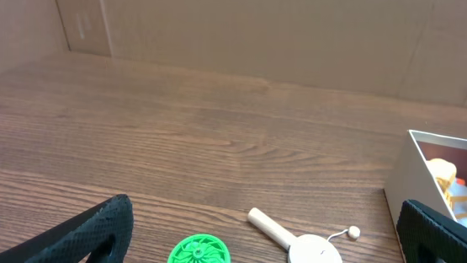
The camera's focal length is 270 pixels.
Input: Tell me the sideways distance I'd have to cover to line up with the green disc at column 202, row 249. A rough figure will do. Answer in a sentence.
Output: Measured sideways from the fingers, the position of the green disc at column 202, row 249 is 6cm left.
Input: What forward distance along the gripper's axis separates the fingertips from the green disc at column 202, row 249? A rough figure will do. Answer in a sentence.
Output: Looking down the gripper's axis, the fingertips are behind the green disc at column 202, row 249 by 9cm.
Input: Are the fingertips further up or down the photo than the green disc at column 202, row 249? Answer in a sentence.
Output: In the photo, the fingertips appear further up.
